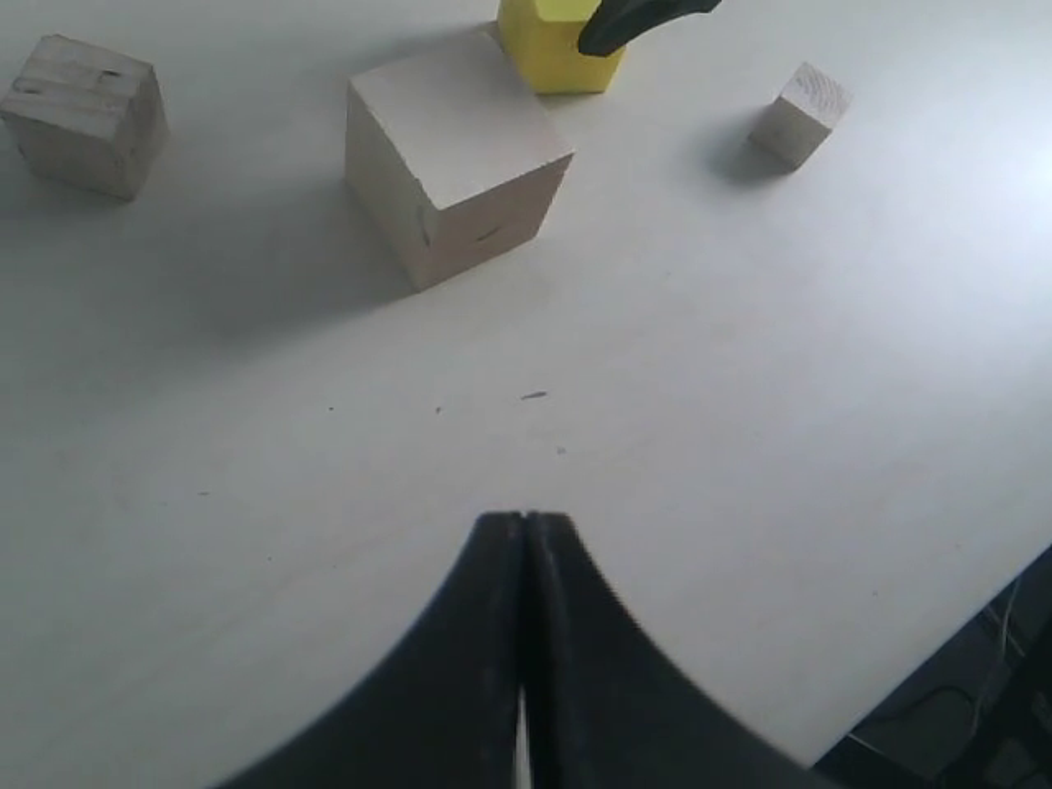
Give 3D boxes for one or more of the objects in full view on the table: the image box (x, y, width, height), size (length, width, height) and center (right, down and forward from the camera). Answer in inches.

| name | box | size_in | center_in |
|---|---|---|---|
| wooden block | [345, 31, 229, 258] | [3.3, 3.2, 3.2] | [-1.6, -4.5, 16.2] |

